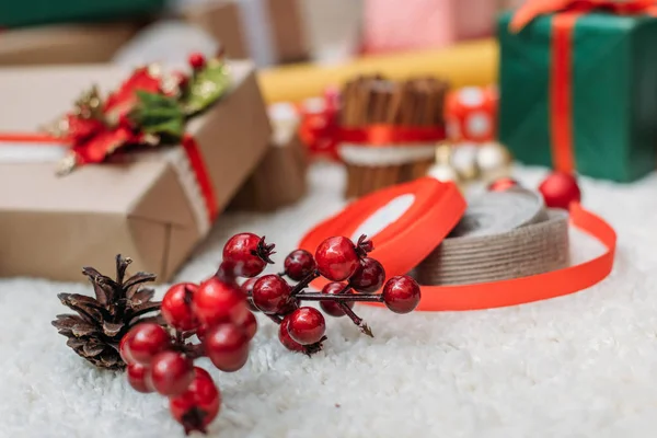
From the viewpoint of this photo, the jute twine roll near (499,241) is 58.6 centimeters away.
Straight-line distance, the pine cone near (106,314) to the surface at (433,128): 31.3 centimeters.
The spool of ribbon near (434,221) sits 58.9 centimeters from the camera.
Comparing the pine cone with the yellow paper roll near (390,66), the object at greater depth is the yellow paper roll.
